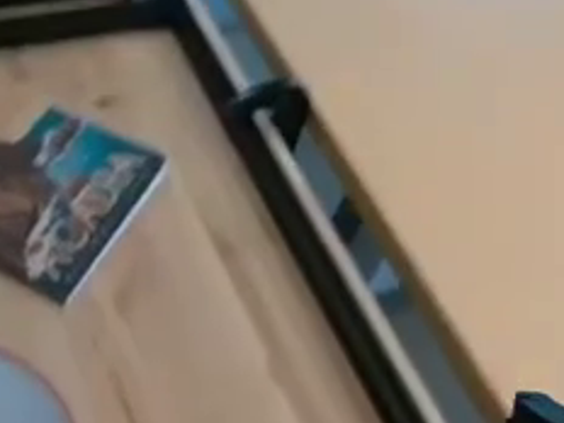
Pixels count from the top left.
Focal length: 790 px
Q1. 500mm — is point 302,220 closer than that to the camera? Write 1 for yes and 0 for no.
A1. 0

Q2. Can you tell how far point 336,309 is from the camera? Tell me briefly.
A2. Point 336,309 sits about 577mm away.

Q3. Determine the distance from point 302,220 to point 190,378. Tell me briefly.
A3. 163mm

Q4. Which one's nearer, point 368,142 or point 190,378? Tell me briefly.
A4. The closer one is point 190,378.

